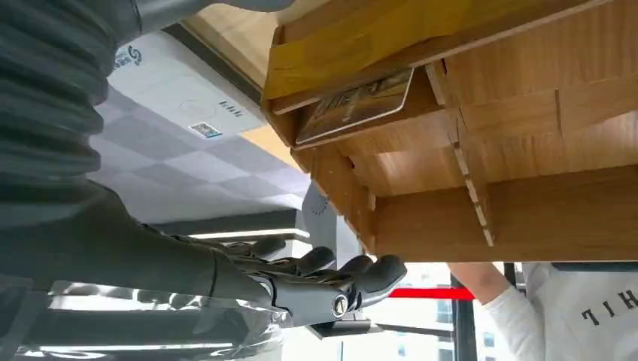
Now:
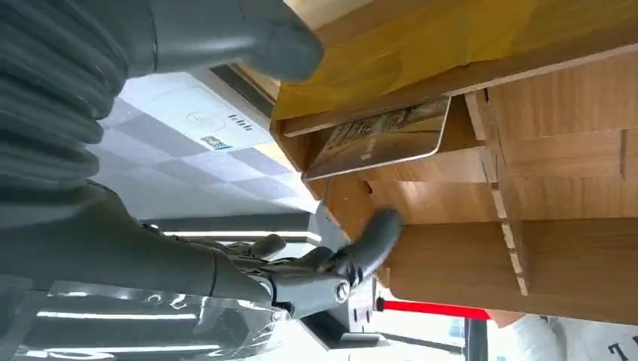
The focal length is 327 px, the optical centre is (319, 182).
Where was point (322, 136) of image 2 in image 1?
[307, 112]
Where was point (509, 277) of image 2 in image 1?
[478, 233]
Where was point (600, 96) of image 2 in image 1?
[532, 63]
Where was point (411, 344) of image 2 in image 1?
[403, 332]
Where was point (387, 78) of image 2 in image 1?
[360, 56]
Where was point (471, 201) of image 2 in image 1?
[441, 167]
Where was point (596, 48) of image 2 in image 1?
[520, 21]
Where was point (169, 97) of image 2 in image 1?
[163, 87]
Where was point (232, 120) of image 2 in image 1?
[222, 107]
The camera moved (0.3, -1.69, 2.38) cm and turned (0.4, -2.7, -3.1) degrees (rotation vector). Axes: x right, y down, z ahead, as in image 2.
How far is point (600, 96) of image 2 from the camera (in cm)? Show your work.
Same point in image 1: (532, 63)
Lens distortion: small
With the camera's turn undone = (532, 63) rotated by (-0.4, 2.7, 3.1) degrees = (560, 74)
Disparity in x = 560 - 600 = -40 px
Pixels from centre = 560 - 319 = 241 px
Depth = (focal length · move right - pixels from centre · move ahead) / disparity = (327 · 0.3 - 241 · 2.38) / (-40) = (98.1 - 573.58) / (-40) = -475.48 / (-40) = 11.9 cm
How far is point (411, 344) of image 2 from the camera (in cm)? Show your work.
Same point in image 1: (403, 332)
Lens distortion: small
With the camera's turn undone = (403, 332) rotated by (-0.4, 2.7, 3.1) degrees = (411, 342)
Disparity in y = 342 - 344 = -2 px, too small to triangulate
Depth by eye ≈ 347.2 cm
